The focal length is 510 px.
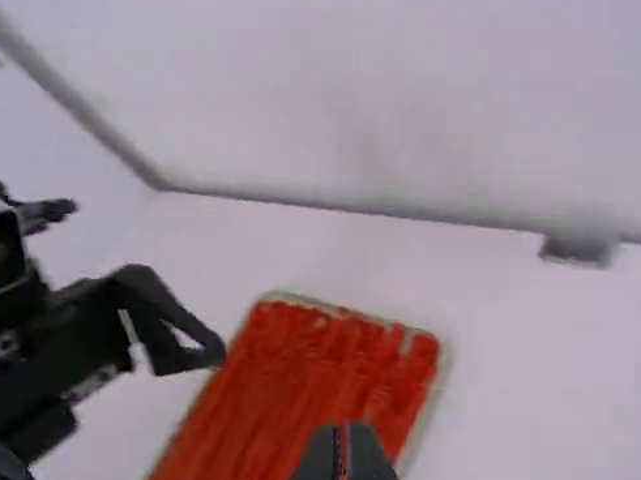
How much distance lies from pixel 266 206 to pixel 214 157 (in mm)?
112

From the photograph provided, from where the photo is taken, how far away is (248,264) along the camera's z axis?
693 mm

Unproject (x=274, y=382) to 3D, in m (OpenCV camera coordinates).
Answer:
(-0.047, 0.147, 0.524)

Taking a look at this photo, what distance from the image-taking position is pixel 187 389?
59.9 cm

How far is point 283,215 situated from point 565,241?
376 mm

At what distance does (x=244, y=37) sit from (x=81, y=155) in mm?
464

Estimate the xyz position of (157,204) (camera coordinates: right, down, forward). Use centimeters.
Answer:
(-28.9, -6.3, 92.6)

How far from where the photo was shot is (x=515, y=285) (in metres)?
0.475

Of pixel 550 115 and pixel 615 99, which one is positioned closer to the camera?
pixel 615 99

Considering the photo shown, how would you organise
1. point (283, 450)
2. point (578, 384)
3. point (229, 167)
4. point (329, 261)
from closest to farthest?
1. point (578, 384)
2. point (283, 450)
3. point (329, 261)
4. point (229, 167)

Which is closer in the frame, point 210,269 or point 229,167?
point 210,269

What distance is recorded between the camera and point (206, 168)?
0.823 m

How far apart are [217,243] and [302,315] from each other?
0.786ft

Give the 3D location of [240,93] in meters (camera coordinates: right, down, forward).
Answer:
(-0.092, -0.171, 0.612)

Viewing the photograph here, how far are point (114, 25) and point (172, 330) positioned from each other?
49.5cm

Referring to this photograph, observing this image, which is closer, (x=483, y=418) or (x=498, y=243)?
(x=483, y=418)

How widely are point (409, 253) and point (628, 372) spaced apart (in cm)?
24.9

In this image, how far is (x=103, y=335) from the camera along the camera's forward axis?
292 mm

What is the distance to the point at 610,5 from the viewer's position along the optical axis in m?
0.318

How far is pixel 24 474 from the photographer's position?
0.181m

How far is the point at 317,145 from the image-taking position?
0.615 metres

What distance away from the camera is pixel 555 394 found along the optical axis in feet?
1.296

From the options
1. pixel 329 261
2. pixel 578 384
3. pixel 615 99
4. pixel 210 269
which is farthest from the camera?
pixel 210 269
